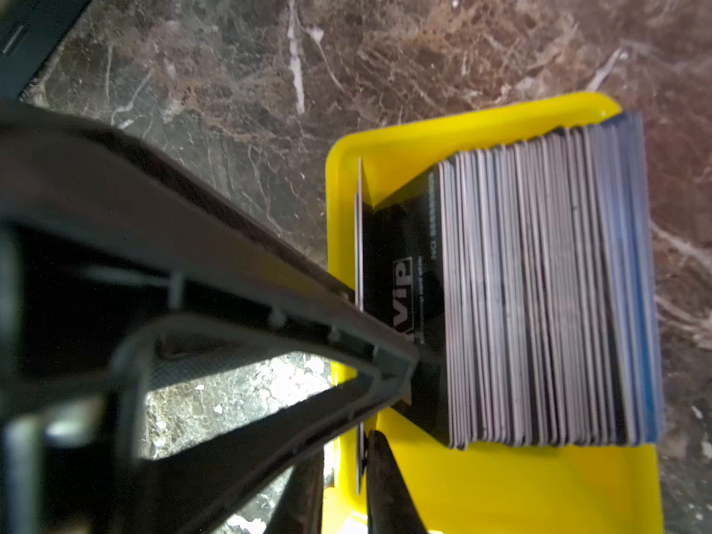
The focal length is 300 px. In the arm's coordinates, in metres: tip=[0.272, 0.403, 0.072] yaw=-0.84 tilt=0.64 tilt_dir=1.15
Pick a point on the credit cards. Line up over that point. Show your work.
Credit cards: at (542, 286)
Going straight down, the gripper lands at: (372, 400)
Offset right in the picture ≈ 0.061 m
Offset up in the picture ≈ 0.047 m
Picture right, in the arm's axes = (cos(yaw), sin(yaw)) = (cos(-0.84), sin(-0.84)) = (0.667, -0.745)
Picture up, in the arm's axes = (-sin(yaw), cos(yaw)) = (0.745, 0.667)
Move = offset right × picture right + offset up × picture up = 0.061 × (0.667, -0.745) + 0.047 × (0.745, 0.667) = (0.076, -0.014) m
Goal = tip + move = (0.272, 0.403) + (0.076, -0.014) = (0.348, 0.389) m
Distance to move = √(0.076² + (-0.014)²) = 0.077 m
Lined up before moving (within 0.02 m)? 0.077 ≥ 0.02, so no
